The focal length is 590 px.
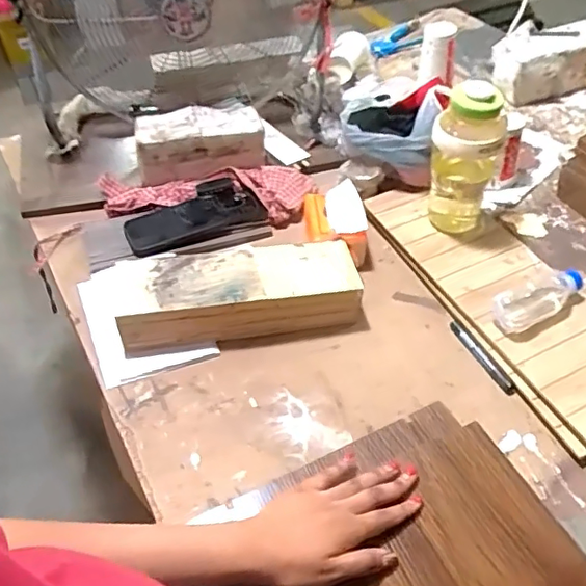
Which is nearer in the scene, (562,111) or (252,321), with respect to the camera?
(252,321)

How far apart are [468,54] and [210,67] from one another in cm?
66.3

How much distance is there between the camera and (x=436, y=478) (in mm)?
618

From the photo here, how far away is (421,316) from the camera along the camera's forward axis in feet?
2.951

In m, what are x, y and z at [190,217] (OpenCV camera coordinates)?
(-0.178, -0.132, 1.022)

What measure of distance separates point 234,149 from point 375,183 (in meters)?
0.273

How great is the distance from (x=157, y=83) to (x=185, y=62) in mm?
116

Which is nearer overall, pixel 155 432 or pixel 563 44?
pixel 155 432

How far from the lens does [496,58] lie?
53.85 inches

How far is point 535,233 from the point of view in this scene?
1.035 meters

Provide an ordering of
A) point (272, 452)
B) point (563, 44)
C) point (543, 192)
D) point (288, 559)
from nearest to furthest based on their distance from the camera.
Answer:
point (288, 559) < point (272, 452) < point (543, 192) < point (563, 44)

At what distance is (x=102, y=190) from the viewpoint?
3.531 feet

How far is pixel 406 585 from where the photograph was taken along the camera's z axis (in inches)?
21.20

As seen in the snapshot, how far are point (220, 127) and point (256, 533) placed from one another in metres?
0.764

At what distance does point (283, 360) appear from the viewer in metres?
0.837

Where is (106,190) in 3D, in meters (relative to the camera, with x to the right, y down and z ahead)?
(-0.342, -0.188, 1.076)

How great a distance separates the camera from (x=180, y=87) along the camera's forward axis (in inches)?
52.23

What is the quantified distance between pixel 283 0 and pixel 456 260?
66.0 centimetres

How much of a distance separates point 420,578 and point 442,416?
193 millimetres

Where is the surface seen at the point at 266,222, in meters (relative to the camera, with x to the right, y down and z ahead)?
(-0.047, -0.126, 1.048)

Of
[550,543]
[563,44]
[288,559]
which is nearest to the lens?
[288,559]

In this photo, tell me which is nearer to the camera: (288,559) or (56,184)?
(288,559)

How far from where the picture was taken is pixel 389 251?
100.6 cm
